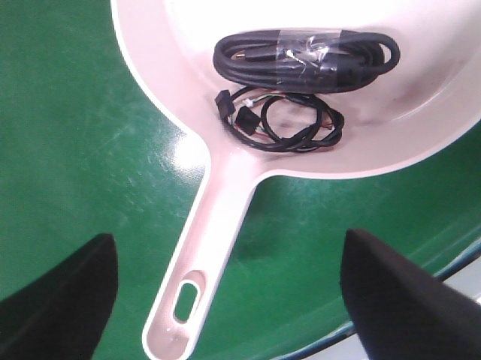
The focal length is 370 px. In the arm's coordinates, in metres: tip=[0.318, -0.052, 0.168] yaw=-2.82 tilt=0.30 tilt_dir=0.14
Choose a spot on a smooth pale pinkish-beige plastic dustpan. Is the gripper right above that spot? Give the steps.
Smooth pale pinkish-beige plastic dustpan: at (421, 44)
Spot straight below the gripper: (272, 174)
Offset right in the image ≈ 0.072 m
Offset up in the image ≈ 0.065 m
Image right, in the arm's axes = (cos(yaw), sin(yaw)) = (cos(-2.82), sin(-2.82)) = (-0.949, -0.316)
Image up, in the arm's axes = (-sin(yaw), cos(yaw)) = (0.316, -0.949)
Move = offset right * image right + offset up * image up = 0.072 * (-0.949, -0.316) + 0.065 * (0.316, -0.949) = (-0.048, -0.084) m
Target = tip + move = (0.318, -0.052) + (-0.048, -0.084) = (0.270, -0.136) m
Distance to move = sqrt((-0.048)^2 + (-0.084)^2) = 0.097 m
Lined up (within 0.02 m)? 0.097 >= 0.02, so no
